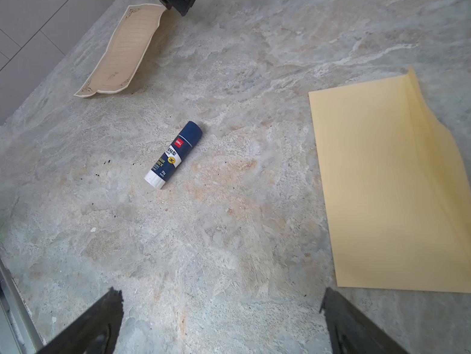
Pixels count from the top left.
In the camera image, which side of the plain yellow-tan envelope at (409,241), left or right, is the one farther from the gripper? right
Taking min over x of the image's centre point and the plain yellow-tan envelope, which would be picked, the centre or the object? the centre
